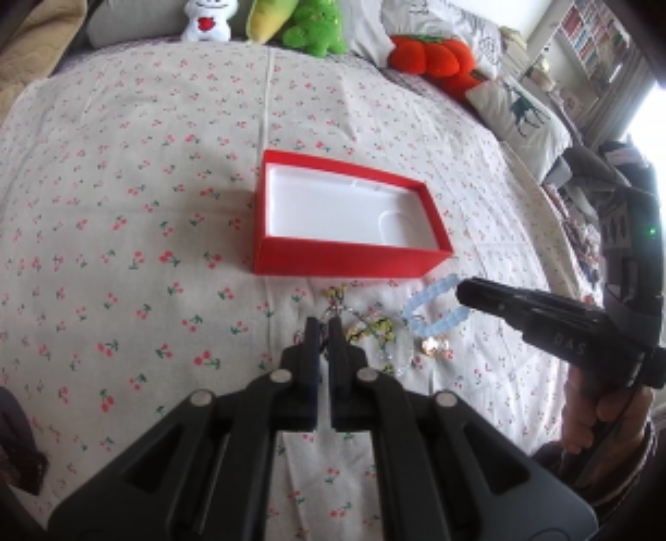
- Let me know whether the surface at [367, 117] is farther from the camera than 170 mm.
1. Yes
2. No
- 1
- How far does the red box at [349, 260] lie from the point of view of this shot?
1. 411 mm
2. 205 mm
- 2
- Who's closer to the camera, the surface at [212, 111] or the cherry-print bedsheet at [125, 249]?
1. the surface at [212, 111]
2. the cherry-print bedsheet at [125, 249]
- 2
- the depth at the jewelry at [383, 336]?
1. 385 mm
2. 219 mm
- 2
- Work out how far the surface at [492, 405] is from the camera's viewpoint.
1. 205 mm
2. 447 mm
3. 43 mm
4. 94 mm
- 1
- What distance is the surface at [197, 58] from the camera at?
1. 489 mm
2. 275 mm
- 2
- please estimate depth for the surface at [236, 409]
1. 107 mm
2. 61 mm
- 2
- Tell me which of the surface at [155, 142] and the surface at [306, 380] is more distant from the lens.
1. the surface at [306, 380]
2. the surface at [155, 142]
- 2
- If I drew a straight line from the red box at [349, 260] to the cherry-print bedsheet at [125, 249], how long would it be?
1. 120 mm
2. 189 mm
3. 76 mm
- 2
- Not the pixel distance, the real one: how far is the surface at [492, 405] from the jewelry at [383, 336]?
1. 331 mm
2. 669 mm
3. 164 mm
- 3
